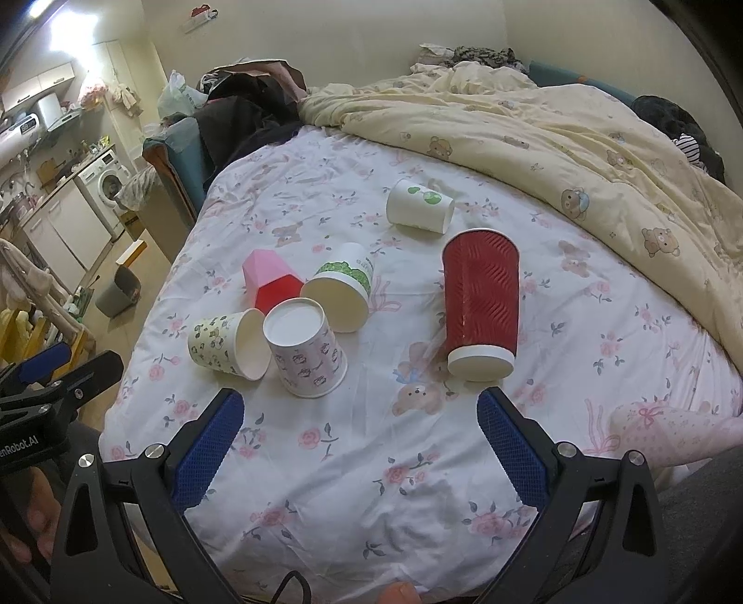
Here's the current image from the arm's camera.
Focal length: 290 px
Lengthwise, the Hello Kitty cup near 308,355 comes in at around 92 millimetres.
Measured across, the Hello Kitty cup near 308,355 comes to 54 millimetres.
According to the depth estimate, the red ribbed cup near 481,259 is 244 millimetres from the camera.
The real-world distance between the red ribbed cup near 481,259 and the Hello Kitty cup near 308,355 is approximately 175 millimetres.
